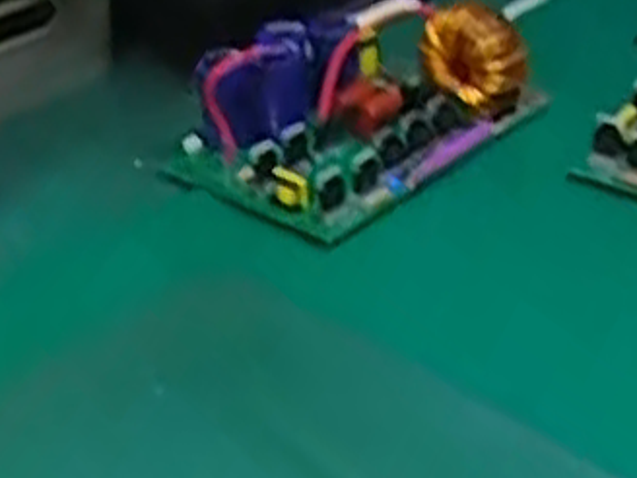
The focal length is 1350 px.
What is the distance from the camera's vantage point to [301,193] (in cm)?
69.1

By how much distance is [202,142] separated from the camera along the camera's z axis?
757 millimetres

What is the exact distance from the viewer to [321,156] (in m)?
0.733

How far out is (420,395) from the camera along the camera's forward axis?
0.565 metres

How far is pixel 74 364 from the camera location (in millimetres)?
621

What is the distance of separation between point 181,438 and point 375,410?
0.084 m

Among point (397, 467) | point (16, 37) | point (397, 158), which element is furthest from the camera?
point (16, 37)

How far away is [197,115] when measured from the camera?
0.778 m

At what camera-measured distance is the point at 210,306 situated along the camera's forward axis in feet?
2.103

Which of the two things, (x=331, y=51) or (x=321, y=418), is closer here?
(x=321, y=418)

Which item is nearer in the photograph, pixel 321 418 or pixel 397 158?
pixel 321 418

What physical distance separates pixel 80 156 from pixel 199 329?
7.82 inches

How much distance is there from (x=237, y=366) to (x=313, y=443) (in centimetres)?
5.5

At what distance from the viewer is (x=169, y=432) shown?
1.894 feet

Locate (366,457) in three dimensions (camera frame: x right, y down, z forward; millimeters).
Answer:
(19, 90, 555)

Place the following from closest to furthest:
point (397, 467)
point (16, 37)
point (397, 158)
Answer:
point (397, 467) < point (397, 158) < point (16, 37)

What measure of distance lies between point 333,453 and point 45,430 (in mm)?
127

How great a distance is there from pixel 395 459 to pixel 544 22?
45.0cm

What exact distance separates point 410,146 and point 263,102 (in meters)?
0.086

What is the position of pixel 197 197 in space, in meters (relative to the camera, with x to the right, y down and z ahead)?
(-0.067, -0.023, 0.740)

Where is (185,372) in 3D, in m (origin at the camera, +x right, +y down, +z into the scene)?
(-0.060, 0.060, 0.606)

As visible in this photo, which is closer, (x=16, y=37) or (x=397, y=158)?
(x=397, y=158)

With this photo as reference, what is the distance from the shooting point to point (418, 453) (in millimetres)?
549
